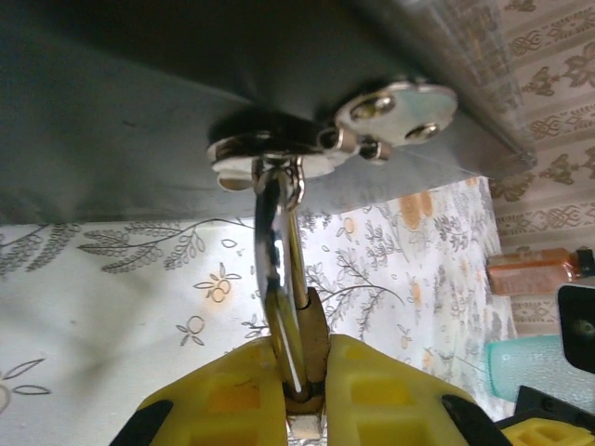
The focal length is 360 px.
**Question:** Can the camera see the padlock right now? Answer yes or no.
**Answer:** yes

